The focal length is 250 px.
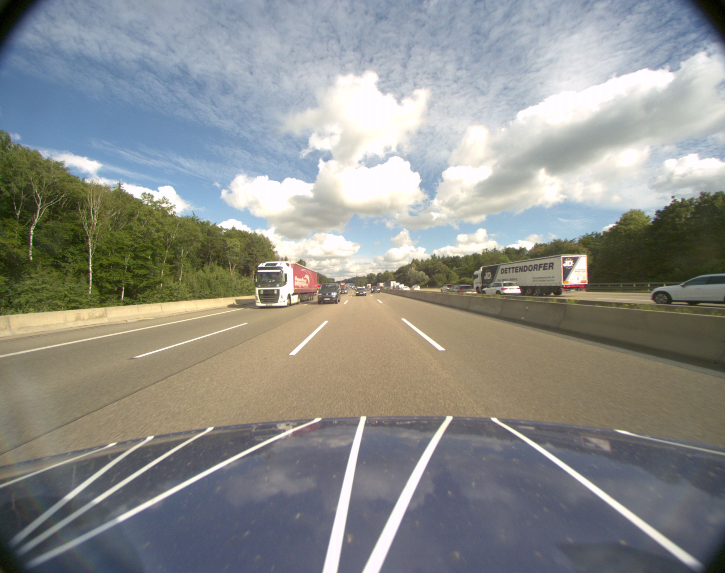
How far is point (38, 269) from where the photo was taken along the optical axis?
85.7 ft

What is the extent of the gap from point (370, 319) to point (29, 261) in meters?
37.8

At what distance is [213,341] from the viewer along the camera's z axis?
854 cm

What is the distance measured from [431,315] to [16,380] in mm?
13597

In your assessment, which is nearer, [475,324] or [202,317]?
[475,324]

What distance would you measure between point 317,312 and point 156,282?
38.3 meters

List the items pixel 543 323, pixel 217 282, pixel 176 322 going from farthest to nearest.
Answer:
pixel 217 282 > pixel 176 322 > pixel 543 323

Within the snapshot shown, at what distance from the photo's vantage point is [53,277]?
979 inches

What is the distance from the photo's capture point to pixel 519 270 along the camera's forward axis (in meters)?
29.5

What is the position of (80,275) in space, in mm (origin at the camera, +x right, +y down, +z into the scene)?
(-34174, -1718, 30703)

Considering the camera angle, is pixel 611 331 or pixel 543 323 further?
pixel 543 323

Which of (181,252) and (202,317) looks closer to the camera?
(202,317)

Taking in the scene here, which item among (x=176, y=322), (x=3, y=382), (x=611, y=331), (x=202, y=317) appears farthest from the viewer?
(x=202, y=317)

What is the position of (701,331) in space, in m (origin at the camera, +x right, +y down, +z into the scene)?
(6.21, 0.78, 4.69)

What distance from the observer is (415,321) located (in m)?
11.7

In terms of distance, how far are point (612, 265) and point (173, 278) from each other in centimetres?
6572

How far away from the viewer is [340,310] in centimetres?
1812

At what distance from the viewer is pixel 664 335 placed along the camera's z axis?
527 cm

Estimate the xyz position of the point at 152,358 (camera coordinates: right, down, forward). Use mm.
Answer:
(-5452, 1776, 6562)

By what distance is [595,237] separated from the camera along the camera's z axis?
76362 millimetres

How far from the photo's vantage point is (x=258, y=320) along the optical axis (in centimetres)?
1363

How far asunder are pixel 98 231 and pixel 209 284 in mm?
22520

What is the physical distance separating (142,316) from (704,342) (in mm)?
21715
